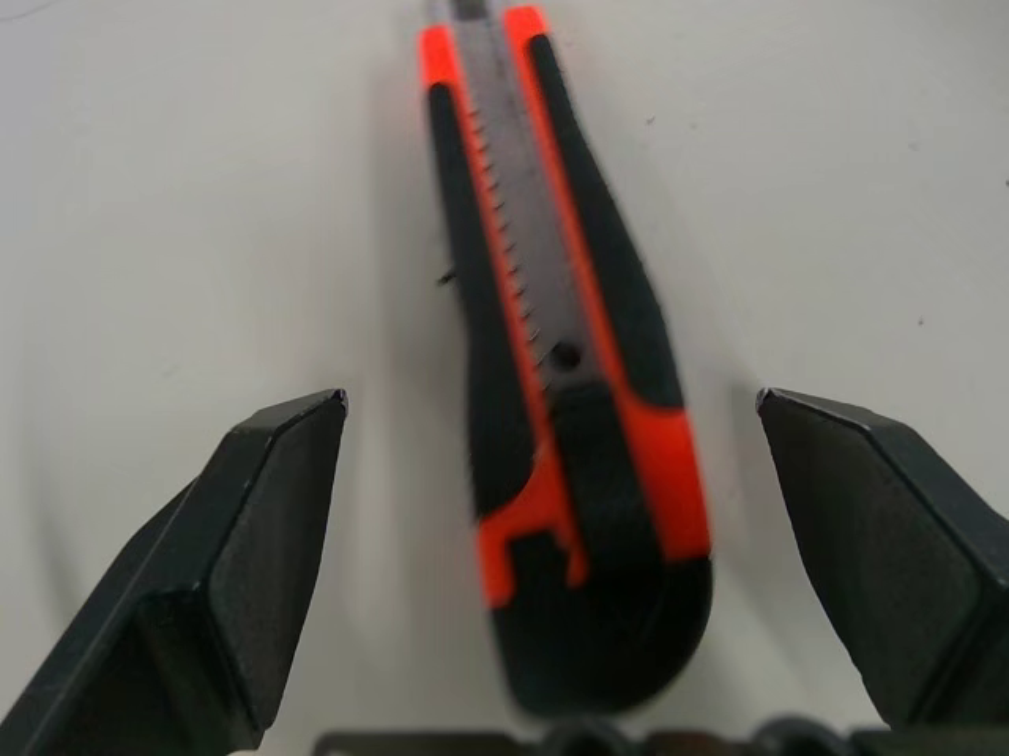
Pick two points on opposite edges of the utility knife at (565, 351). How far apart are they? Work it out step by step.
True span ≈ 3.2 cm
Edges: (468, 363), (669, 339)
Span in pixels = √((669 − 468)² + (363 − 339)²) = 202 px
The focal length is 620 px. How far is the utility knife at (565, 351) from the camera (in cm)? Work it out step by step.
Distance from the camera = focal length × true span ÷ span in pixels = 620 × 3.2 ÷ 202 = 9.8 cm
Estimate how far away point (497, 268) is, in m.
0.106
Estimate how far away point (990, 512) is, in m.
0.064
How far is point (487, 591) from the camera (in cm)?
9.1
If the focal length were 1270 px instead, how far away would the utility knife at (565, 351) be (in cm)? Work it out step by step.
Distance from the camera = focal length × true span ÷ span in pixels = 1270 × 3.2 ÷ 202 = 20.1 cm
